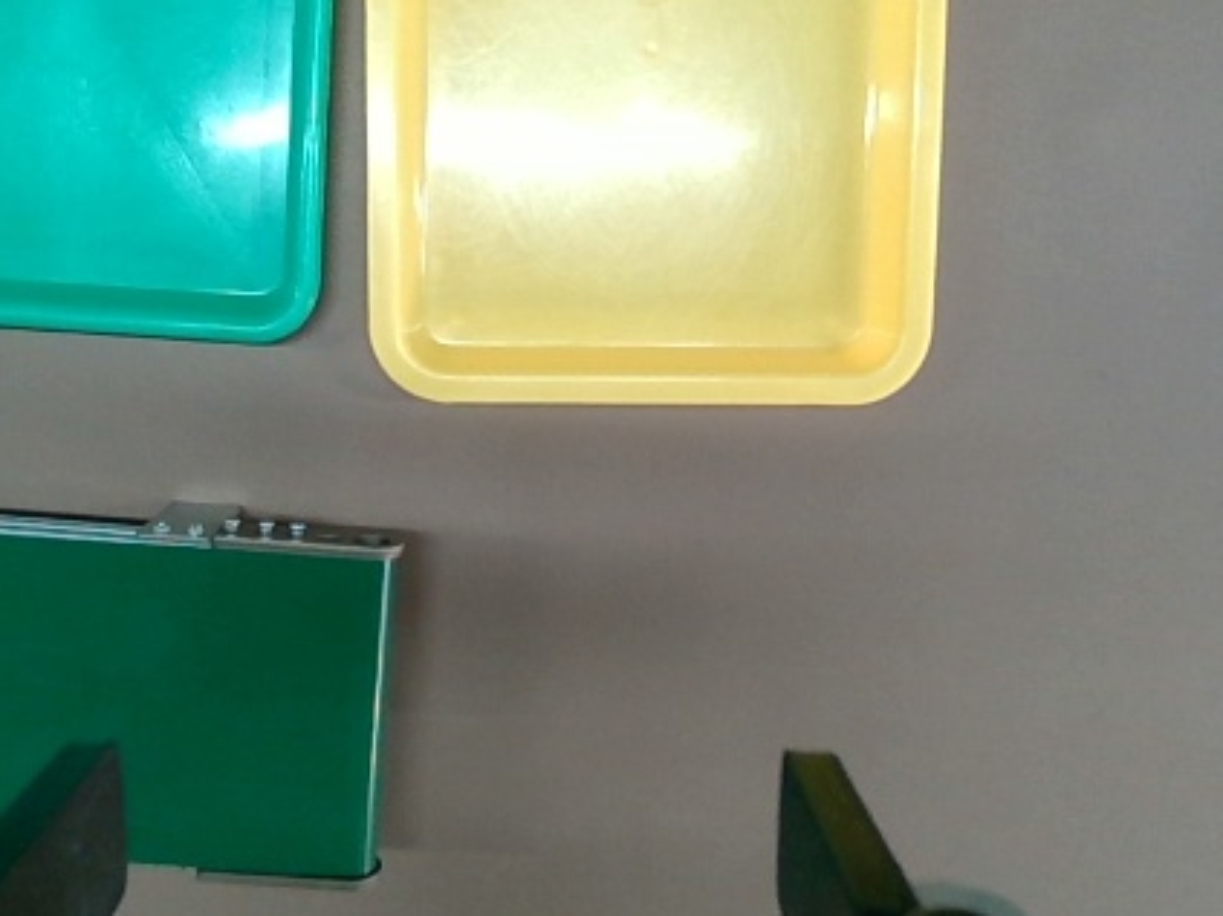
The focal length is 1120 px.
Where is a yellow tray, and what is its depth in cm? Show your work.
Location: (660, 353)
Edge pixels: (368, 40), (943, 40)
Apparent span = 943 - 368 = 575 px
Physical span: about 26.3 cm
Depth = focal length * physical span / apparent span = 1120 * 26.3 / 575 = 51.2 cm
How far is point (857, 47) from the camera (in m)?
0.538
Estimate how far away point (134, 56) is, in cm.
53.2
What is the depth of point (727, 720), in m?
0.574
